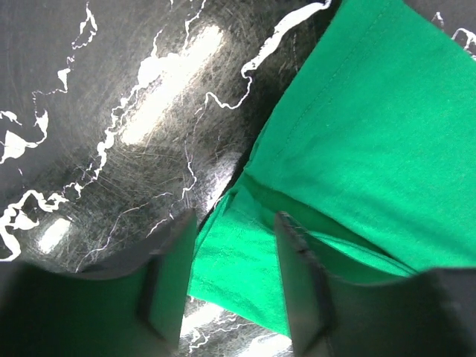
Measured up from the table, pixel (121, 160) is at zero centimetres.
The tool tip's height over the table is three centimetres.
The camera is sixteen centimetres above the table.
